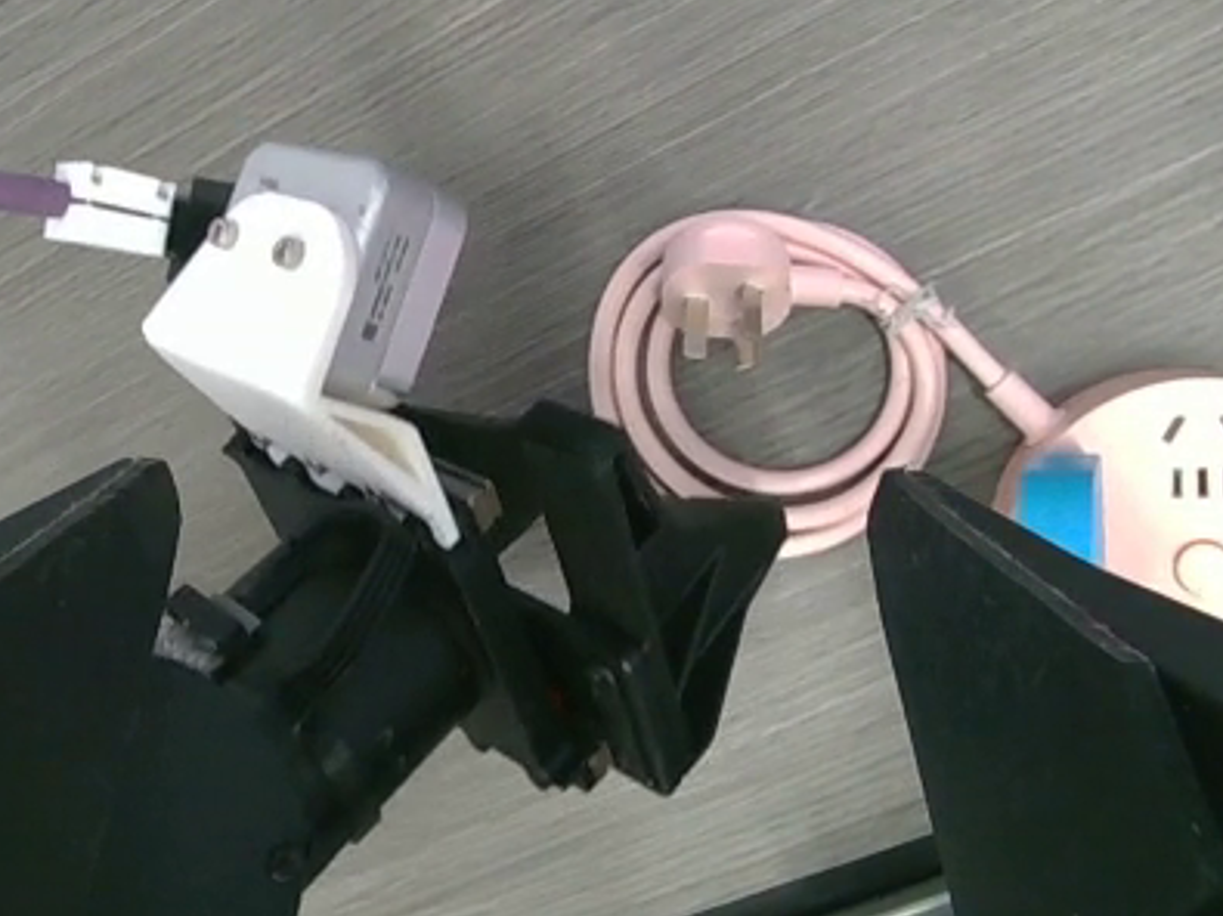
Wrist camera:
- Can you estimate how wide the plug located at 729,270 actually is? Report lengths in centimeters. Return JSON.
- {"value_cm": 3.6}
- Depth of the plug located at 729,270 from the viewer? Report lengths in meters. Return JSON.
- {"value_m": 0.331}
